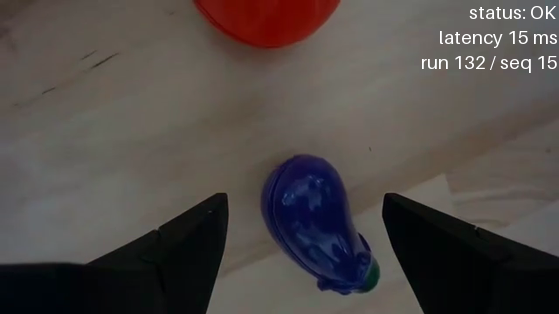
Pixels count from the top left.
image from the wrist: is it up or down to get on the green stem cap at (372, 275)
In the picture, down.
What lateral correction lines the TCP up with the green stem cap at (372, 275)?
Something like 3.0 cm to the right.
